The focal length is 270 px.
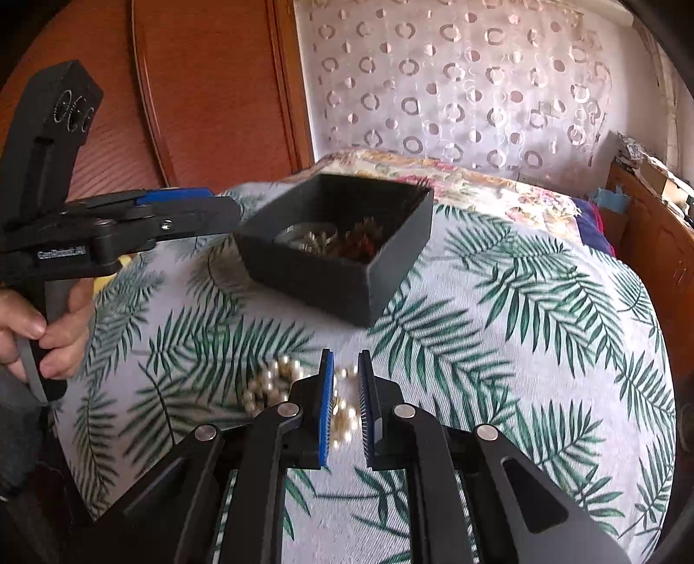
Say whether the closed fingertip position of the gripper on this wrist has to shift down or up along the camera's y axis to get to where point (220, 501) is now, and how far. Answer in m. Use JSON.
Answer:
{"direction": "down", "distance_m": 0.019}

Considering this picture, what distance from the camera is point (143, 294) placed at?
0.816 ft

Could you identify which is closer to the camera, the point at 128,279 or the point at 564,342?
the point at 564,342

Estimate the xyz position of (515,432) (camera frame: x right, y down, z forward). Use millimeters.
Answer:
(98, 81, 116)

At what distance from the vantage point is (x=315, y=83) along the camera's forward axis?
1.705m

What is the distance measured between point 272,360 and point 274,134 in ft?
4.157

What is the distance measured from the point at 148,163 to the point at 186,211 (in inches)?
35.51

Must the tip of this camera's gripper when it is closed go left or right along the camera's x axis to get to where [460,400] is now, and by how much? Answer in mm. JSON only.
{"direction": "right", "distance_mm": 67}

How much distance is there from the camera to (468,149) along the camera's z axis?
160.7cm

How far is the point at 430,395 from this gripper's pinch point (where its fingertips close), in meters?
0.057

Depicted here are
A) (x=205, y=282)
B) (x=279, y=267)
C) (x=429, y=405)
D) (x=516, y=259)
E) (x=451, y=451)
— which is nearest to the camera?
(x=451, y=451)

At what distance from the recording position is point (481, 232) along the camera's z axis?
0.257 meters

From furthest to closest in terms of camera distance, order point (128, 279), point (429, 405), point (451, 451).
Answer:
point (128, 279)
point (429, 405)
point (451, 451)

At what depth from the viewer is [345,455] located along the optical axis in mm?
125

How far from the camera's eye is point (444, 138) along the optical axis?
1.634m

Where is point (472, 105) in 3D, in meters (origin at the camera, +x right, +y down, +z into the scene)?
(0.882, -1.303, 1.360)

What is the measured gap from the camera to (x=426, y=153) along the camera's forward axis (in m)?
1.785

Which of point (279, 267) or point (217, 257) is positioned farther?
point (217, 257)

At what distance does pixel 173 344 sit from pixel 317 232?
0.172 meters

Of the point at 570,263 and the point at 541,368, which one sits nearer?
the point at 541,368

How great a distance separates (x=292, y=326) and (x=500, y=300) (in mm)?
165

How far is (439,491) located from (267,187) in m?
0.456

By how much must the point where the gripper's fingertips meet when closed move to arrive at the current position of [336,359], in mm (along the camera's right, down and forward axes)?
(-7, 7, 42)

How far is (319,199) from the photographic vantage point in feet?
0.905

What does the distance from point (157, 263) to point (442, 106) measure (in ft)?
6.504

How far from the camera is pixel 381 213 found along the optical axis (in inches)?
9.93

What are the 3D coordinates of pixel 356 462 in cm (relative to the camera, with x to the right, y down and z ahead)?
(0.6, 9.0, 12.2)
